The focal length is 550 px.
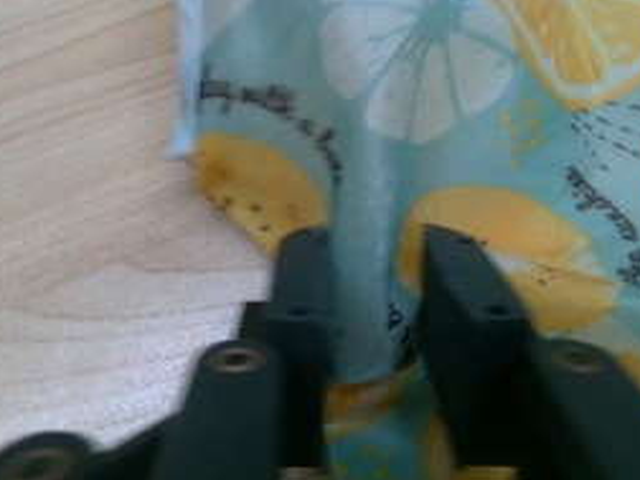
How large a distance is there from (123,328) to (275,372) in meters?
0.056

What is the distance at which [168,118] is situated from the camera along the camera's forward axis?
12.5cm

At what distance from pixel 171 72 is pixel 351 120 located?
2.16 inches

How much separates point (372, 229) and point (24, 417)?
0.077m

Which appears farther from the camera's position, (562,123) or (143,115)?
(143,115)

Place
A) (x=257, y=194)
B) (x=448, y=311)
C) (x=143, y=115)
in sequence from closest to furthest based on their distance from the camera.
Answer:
(x=448, y=311)
(x=257, y=194)
(x=143, y=115)

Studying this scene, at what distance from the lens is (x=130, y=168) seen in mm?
121

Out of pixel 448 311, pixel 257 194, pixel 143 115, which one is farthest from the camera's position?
pixel 143 115

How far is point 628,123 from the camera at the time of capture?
0.100 m

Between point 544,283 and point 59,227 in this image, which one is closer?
point 544,283

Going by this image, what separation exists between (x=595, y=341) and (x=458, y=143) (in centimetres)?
4.1

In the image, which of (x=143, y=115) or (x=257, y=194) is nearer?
(x=257, y=194)

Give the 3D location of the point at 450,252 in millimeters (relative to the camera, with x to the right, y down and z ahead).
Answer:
(21, 2, 89)

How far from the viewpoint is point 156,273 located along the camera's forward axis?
11.5 centimetres

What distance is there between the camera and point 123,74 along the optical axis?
128 millimetres

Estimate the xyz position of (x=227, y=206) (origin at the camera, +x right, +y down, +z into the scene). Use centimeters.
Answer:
(-1.8, -0.7, 10.9)

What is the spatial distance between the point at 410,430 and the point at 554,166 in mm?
54

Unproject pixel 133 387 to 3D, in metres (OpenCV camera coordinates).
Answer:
(-0.037, 0.029, 0.108)

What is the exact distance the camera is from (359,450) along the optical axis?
0.280ft

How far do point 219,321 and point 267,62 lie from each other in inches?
2.02

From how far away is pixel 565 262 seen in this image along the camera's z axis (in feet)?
0.316

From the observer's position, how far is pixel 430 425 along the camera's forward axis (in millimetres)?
87

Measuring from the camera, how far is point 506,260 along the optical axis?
0.097 meters
